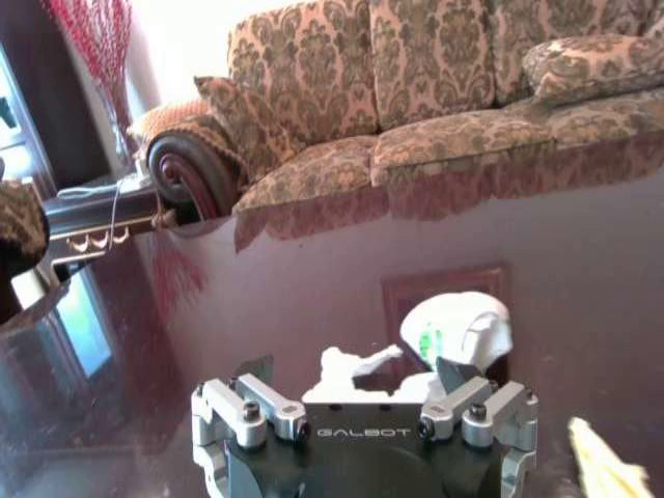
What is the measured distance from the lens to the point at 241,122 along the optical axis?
1.319m

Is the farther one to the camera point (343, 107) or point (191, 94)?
point (191, 94)

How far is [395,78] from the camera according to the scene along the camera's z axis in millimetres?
1560

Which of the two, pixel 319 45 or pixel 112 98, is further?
pixel 112 98

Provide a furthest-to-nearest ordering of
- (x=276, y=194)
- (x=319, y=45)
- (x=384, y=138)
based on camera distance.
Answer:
(x=319, y=45), (x=384, y=138), (x=276, y=194)

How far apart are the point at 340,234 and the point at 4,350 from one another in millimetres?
559

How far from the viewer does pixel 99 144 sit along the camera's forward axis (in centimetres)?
226.5

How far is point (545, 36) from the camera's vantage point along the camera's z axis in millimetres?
1402

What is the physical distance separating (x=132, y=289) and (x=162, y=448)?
380 mm

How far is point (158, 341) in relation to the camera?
45.0 centimetres

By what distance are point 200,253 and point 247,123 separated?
0.759m

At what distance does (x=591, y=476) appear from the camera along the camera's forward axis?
20.2 centimetres

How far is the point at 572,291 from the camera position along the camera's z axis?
1.167 ft

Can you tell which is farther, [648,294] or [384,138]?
[384,138]

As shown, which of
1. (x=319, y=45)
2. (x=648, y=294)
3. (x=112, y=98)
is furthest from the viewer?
(x=112, y=98)

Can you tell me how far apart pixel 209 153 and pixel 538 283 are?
1166 millimetres

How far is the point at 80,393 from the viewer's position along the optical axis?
0.396 meters

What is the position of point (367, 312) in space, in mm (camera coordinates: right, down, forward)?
(37, 51, 403)

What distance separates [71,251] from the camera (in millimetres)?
1582

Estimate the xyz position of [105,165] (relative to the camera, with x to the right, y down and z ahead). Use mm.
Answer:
(-1598, -468, 2307)

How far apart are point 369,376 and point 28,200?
1.193 meters

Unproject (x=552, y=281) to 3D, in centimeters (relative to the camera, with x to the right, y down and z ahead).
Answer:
(24.2, 2.2, 37.5)

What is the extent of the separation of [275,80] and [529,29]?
3.767 ft
